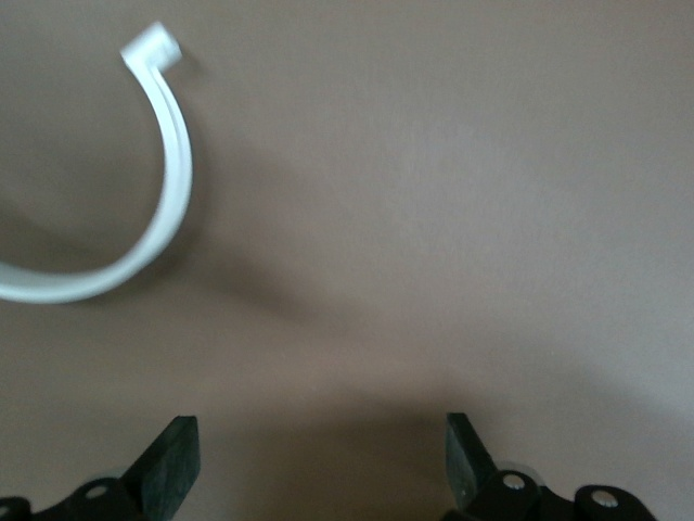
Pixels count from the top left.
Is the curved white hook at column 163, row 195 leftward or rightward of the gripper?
left
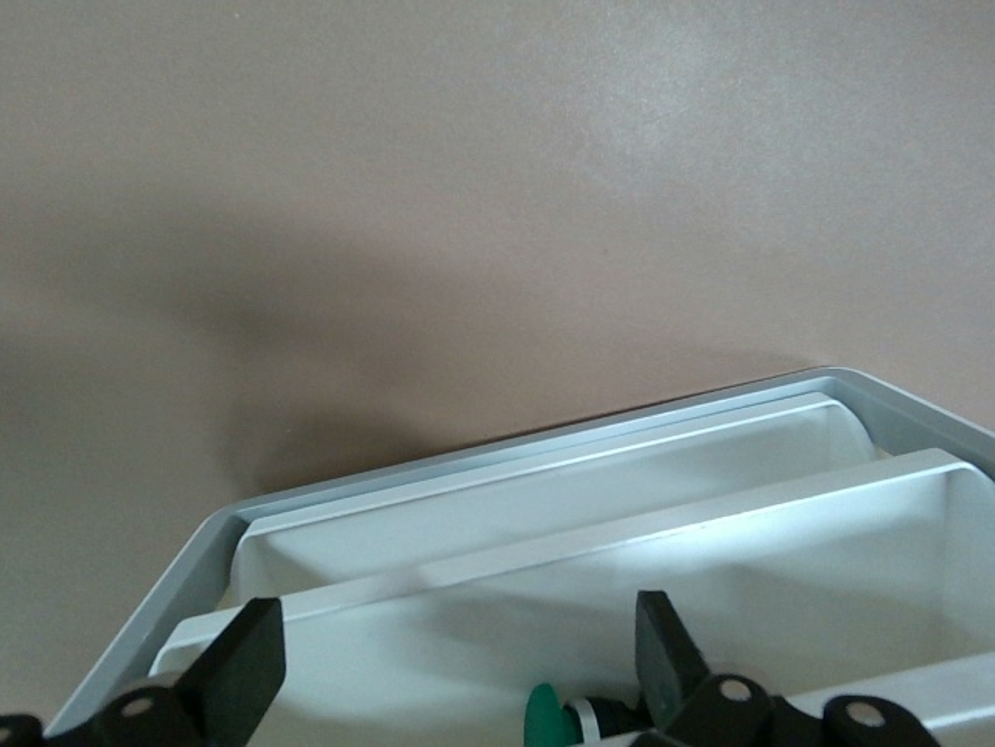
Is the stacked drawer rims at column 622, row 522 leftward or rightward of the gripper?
right
